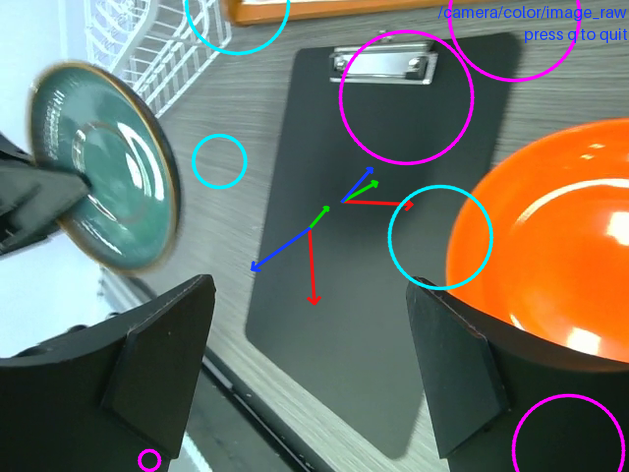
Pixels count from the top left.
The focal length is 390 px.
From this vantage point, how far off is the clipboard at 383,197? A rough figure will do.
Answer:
About 12 in
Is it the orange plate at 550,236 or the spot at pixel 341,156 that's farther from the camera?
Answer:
The spot at pixel 341,156
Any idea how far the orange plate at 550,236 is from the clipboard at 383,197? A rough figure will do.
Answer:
About 5 in
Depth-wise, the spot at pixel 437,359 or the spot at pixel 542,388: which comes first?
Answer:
The spot at pixel 542,388
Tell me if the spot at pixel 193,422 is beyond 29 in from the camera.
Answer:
No
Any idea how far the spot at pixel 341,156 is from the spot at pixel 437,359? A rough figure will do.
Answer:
About 9 in
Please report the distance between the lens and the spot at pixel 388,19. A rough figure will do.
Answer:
About 12 in
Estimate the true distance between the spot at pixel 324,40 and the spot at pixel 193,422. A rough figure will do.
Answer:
About 19 in
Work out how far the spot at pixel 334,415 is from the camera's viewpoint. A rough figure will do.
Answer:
About 13 in
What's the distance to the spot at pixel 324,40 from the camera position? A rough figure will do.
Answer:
About 13 in
